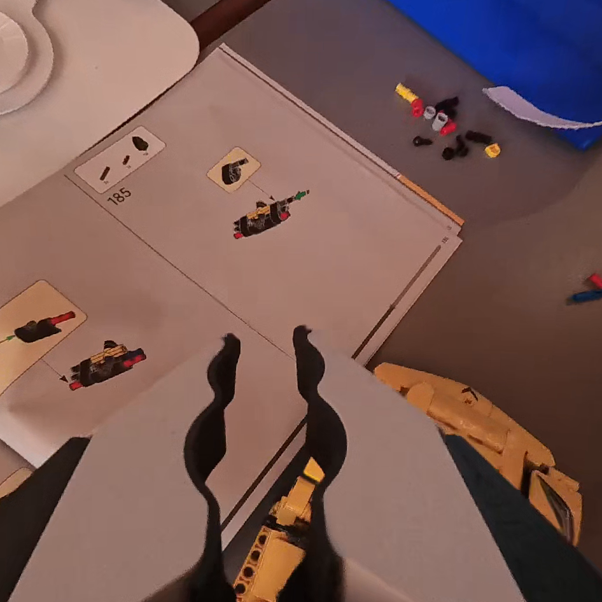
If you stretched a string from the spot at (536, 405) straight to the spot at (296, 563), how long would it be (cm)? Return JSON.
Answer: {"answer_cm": 17.2}
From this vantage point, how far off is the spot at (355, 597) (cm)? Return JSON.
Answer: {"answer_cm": 6.4}
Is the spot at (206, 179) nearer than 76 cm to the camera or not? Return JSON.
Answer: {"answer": true}
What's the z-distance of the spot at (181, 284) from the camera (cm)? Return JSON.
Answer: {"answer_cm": 27.2}
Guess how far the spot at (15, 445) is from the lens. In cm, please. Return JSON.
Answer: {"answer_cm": 21.0}
